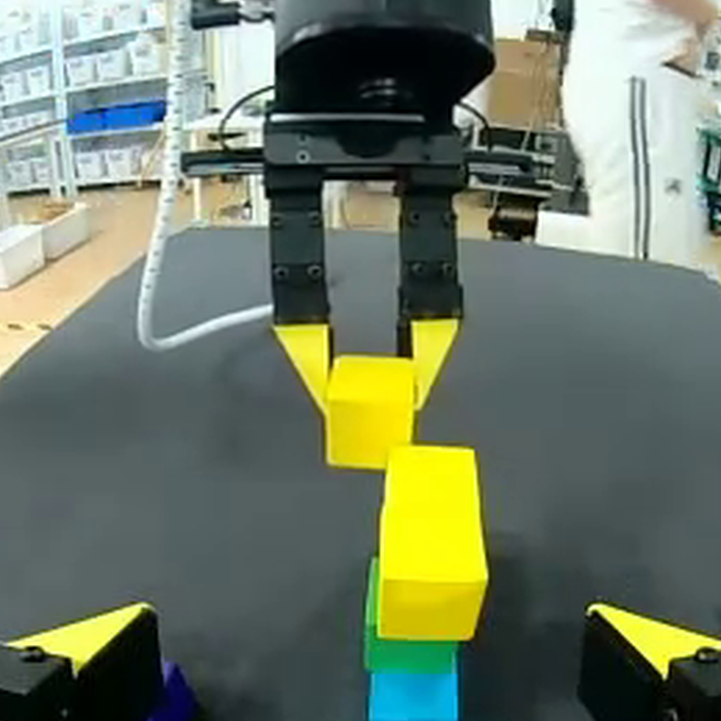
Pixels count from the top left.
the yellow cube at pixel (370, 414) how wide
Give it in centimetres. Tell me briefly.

Roughly 3.0 cm.

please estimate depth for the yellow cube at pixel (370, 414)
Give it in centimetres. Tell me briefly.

Close to 20.7 cm.

